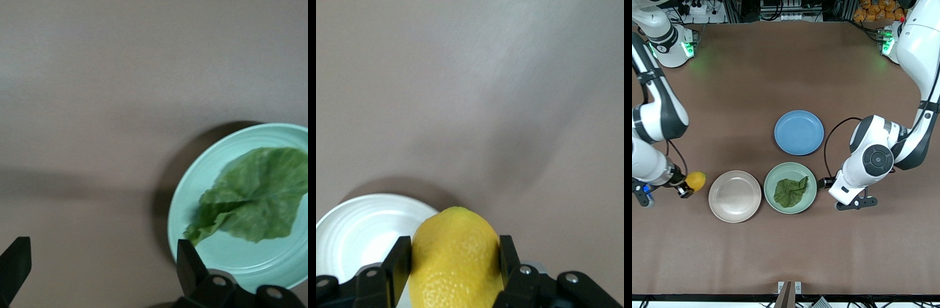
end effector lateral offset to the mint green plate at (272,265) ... 0.192 m to the right.
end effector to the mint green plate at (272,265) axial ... 0.125 m.
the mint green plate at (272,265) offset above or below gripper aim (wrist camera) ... 0.080 m down.
